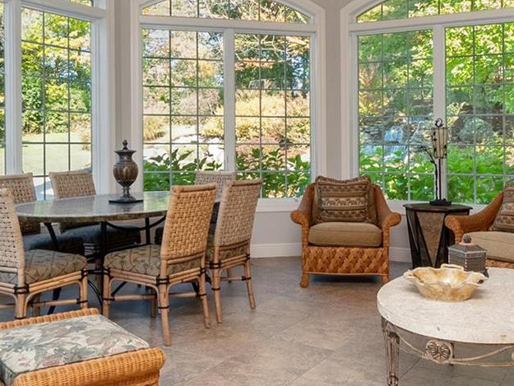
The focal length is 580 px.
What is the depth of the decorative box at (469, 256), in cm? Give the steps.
Endpoints: (467, 235), (467, 271)
Physical size ≈ 18.7 cm
Size in the image = 271 − 235 = 36 px
Depth = focal length × physical size / size in the image = 580 × 18.7 / 36 = 301.3 cm
